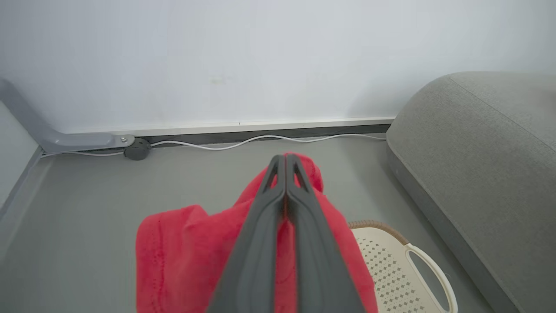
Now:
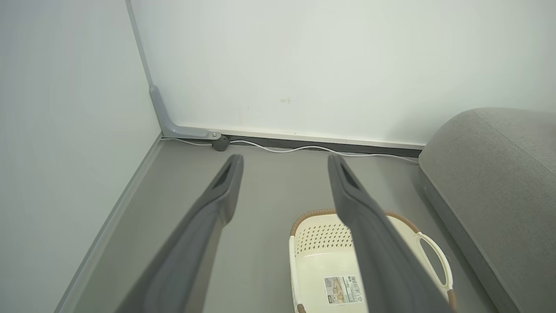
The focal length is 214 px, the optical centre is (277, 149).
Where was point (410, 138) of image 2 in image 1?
[376, 112]
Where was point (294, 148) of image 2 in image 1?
[242, 141]
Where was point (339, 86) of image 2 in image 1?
[288, 56]
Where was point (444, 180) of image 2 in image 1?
[420, 163]
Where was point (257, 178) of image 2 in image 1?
[194, 191]
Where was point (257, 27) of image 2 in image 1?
out of view
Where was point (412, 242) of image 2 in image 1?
[401, 258]
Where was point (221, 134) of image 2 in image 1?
[135, 137]
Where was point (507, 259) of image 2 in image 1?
[505, 257]
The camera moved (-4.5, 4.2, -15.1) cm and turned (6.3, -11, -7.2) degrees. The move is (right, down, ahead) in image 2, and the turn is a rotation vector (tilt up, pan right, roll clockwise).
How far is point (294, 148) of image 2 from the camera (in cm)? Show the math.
Same point in image 1: (242, 141)
Lens distortion: small
Corrected for the turn = (242, 141) rotated by (-6.3, 11, 7.2) degrees = (283, 163)
Shift in y = 163 - 148 = 15 px
Pixels from centre = 163 - 149 = 14 px
Depth = (focal length · move down - pixels from centre · move ahead) / shift = (214 · 4.2 - 14 · (-15.1)) / 15 = (898.8 - (-211.4)) / 15 = 1110.2 / 15 = 74.0 cm
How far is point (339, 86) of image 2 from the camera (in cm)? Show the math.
Same point in image 1: (288, 56)
Lens distortion: small
Corrected for the turn = (288, 56) rotated by (-6.3, 11, 7.2) degrees = (339, 85)
Shift in y = 85 - 86 = -1 px, too small to triangulate
Depth by eye ≈ 61.6 cm
